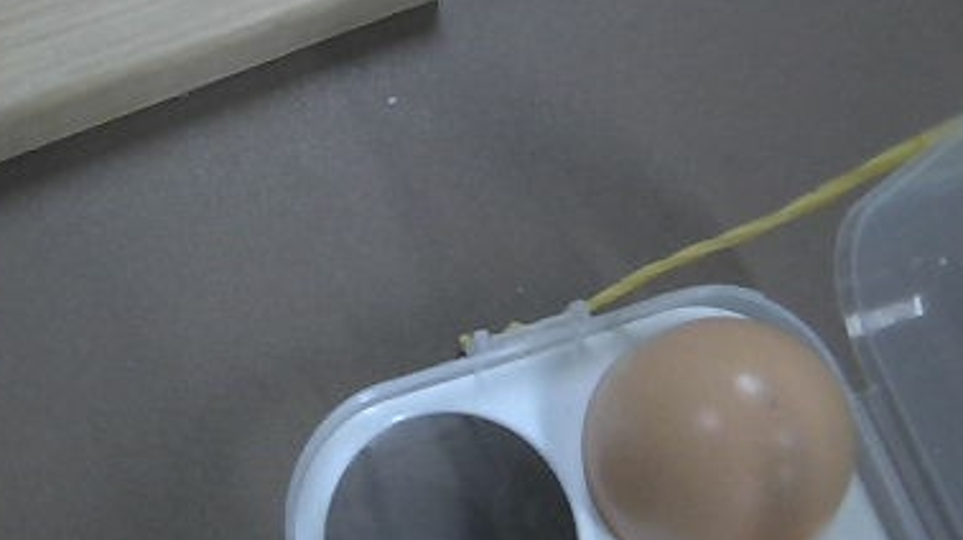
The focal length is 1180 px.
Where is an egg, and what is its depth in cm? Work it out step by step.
Position in the image: (714, 429)
Endpoints: (605, 516), (837, 384)
Apparent size = √((837 - 605)² + (516 - 384)²) = 267 px
Real size ≈ 4.3 cm
Depth = focal length × real size / apparent size = 1180 × 4.3 / 267 = 19.0 cm
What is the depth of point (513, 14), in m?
0.273
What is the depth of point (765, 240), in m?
0.259
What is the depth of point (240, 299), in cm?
23.4
